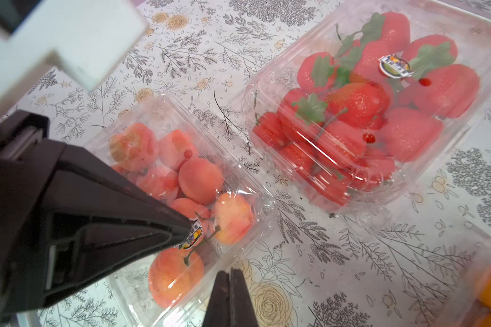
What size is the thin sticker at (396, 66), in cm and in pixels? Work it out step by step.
True size ≈ 2.1 cm
Opposite edges: (379, 68), (409, 65)
Size in pixels = √((409 - 379)² + (68 - 65)²) = 30 px
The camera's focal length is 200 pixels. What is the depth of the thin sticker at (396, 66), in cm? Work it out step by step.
Depth = focal length × true size / size in pixels = 200 × 2.1 / 30 = 14.0 cm
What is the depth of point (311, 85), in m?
0.190
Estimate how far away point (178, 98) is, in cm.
29.0
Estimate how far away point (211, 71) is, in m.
0.303
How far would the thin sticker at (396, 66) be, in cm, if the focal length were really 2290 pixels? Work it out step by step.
Depth = focal length × true size / size in pixels = 2290 × 2.1 / 30 = 160.3 cm
